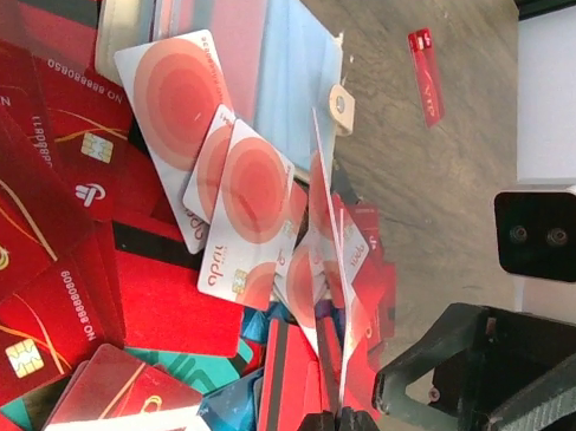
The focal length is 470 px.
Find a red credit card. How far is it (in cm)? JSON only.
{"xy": [420, 40], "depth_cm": 43.2}
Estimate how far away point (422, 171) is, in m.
0.43
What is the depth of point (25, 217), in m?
0.15
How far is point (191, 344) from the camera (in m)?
0.21
